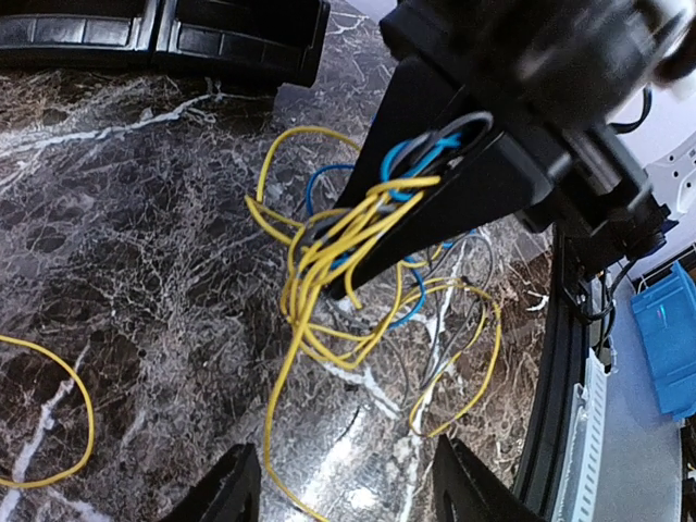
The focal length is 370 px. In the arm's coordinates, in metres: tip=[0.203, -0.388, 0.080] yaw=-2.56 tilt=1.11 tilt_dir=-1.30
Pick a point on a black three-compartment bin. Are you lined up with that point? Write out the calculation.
Black three-compartment bin: pixel (245, 40)
Spot straight below the gripper: (265, 468)
Error right in the image ~ -0.062 m
Error up in the image ~ 0.233 m
Image right, in the arm's axes = (cos(yaw), sin(yaw)) = (cos(-2.56), sin(-2.56)) = (-0.836, -0.549)
Image up, in the arm's axes = (-sin(yaw), cos(yaw)) = (0.549, -0.836)
Move = error right * image right + error up * image up = -0.062 * (-0.836, -0.549) + 0.233 * (0.549, -0.836) = (0.180, -0.161) m
New position = tip + move = (0.203, -0.388) + (0.180, -0.161) = (0.383, -0.549) m
Length of the move = sqrt(0.180**2 + (-0.161)**2) = 0.241 m
Lined up (within 0.02 m)? 0.241 >= 0.02, so no
